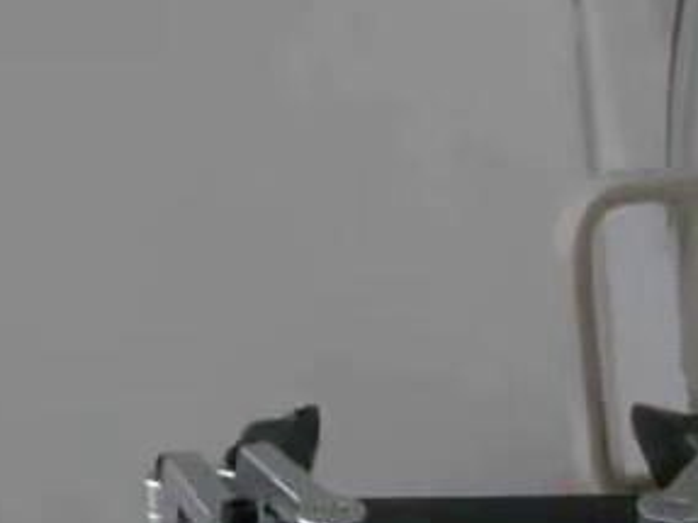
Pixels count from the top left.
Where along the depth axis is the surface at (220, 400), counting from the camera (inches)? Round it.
That's 24 in.

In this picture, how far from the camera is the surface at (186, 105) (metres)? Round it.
Around 0.58 m.

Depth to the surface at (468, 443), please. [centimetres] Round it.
I'd say 59 cm.

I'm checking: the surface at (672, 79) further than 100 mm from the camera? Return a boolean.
True

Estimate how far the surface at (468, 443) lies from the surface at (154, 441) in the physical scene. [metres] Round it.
It comes to 0.23 m.

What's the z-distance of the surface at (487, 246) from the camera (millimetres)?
Depth: 563 mm.

